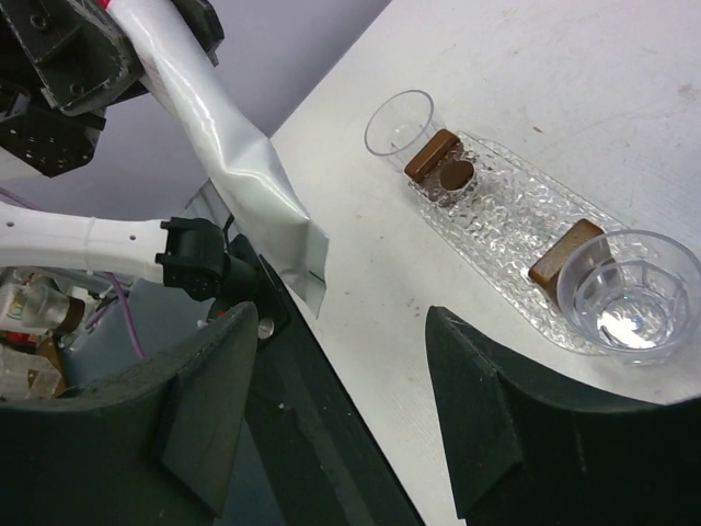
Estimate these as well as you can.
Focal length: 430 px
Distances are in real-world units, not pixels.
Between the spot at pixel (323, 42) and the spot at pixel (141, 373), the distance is 0.78 metres.
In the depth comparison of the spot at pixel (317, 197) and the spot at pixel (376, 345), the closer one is the spot at pixel (376, 345).
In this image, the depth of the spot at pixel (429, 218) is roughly 0.50 metres.
